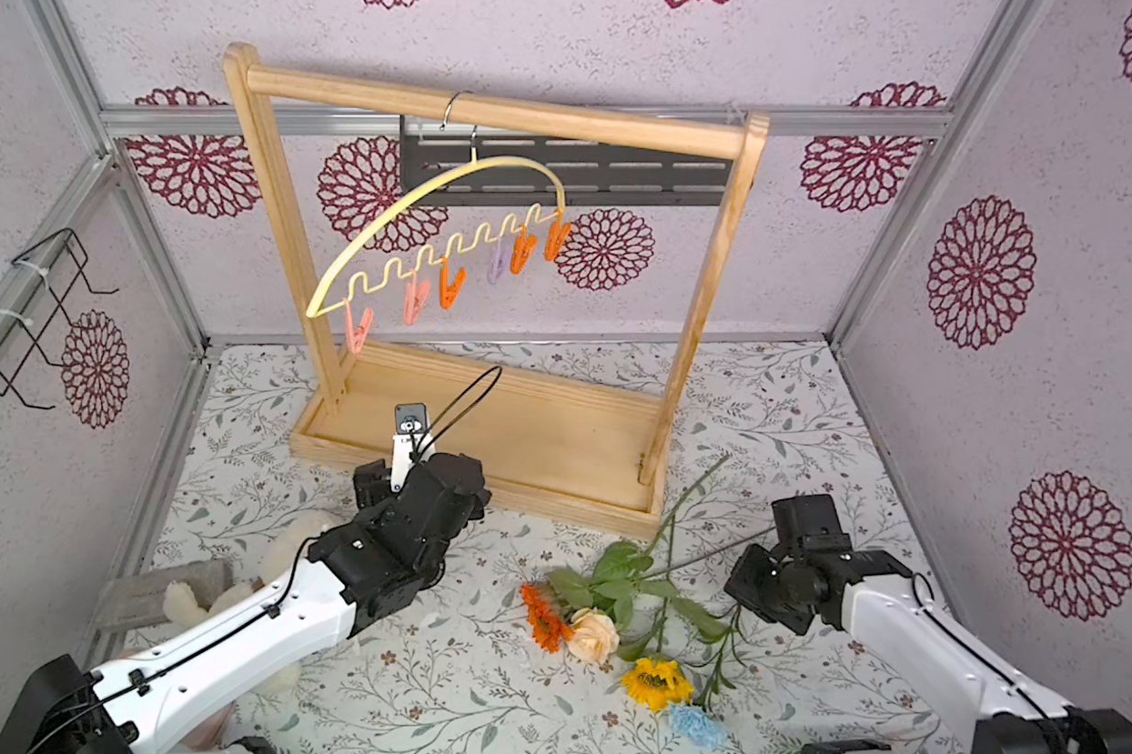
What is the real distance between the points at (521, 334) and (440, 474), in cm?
73.1
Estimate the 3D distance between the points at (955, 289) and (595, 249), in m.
0.533
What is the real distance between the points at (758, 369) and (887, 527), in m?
0.334
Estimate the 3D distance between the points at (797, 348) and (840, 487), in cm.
30.0
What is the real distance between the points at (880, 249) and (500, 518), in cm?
76.5
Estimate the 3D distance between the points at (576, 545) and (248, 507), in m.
0.492
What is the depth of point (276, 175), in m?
0.797
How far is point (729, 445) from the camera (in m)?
1.092
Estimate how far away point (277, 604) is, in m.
0.510
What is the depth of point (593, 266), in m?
1.180
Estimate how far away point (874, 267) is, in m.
1.140
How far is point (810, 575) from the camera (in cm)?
65.0
